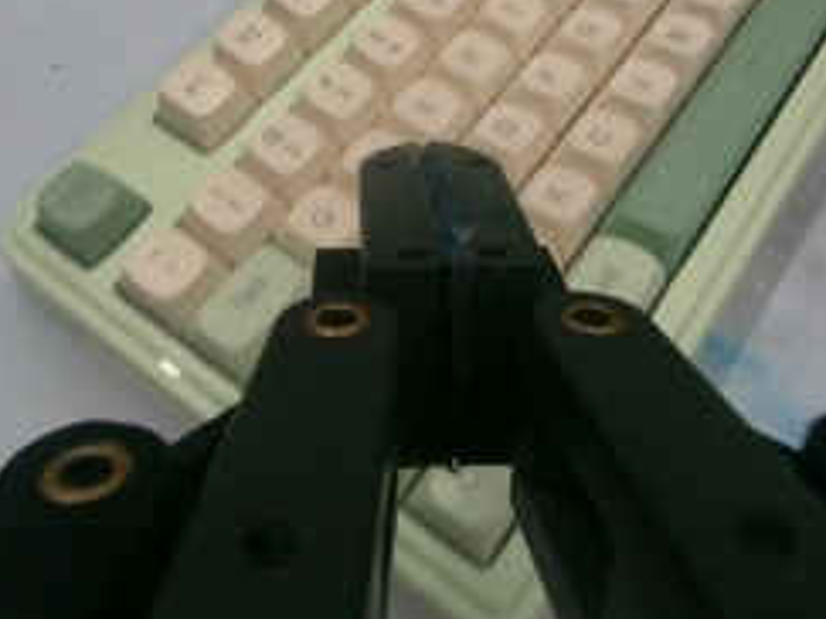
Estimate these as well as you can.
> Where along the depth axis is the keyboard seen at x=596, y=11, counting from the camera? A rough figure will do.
18 centimeters
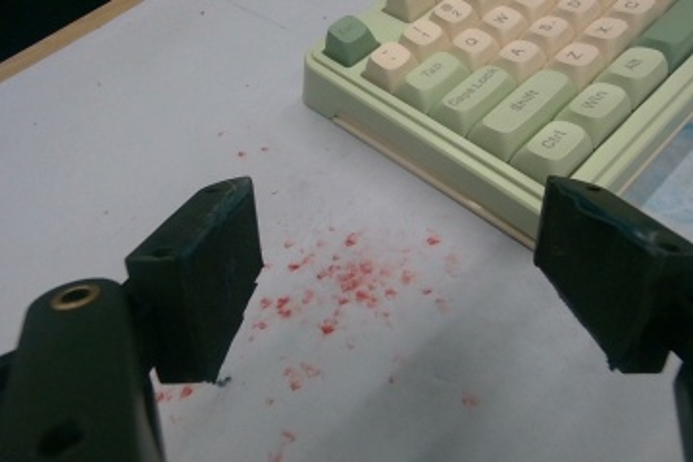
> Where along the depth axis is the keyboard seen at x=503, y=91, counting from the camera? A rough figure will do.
15 centimeters
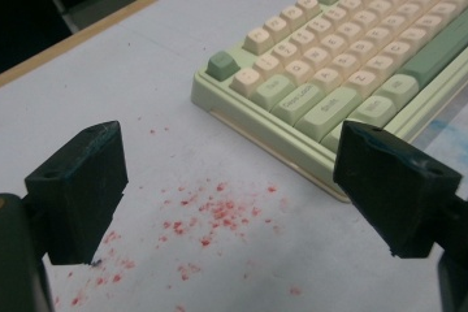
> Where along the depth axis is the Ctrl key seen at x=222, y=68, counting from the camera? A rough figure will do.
20 centimeters
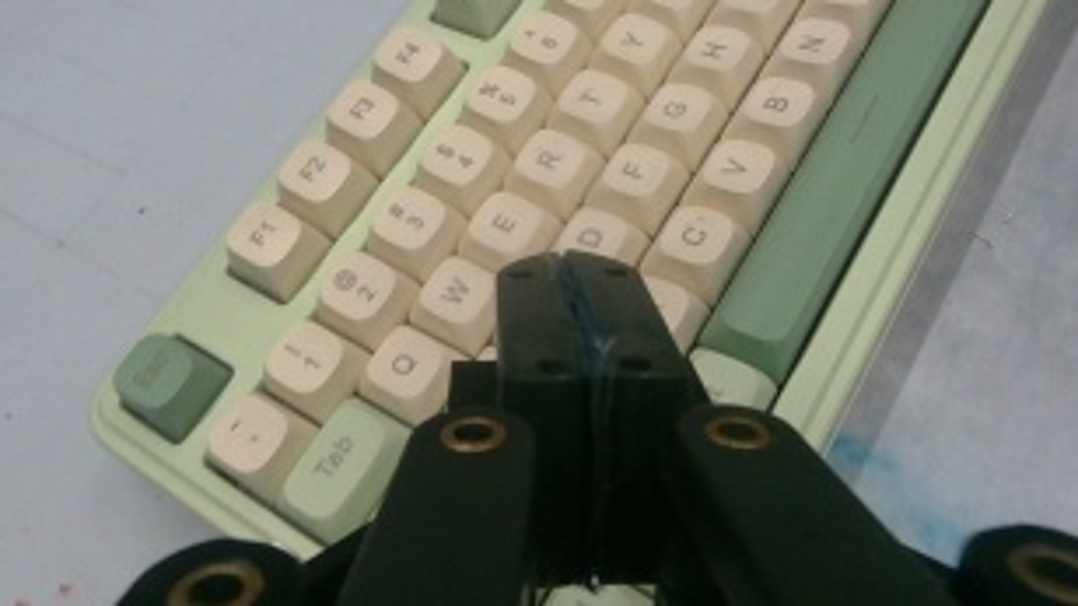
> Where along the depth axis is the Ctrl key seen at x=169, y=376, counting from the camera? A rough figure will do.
16 centimeters
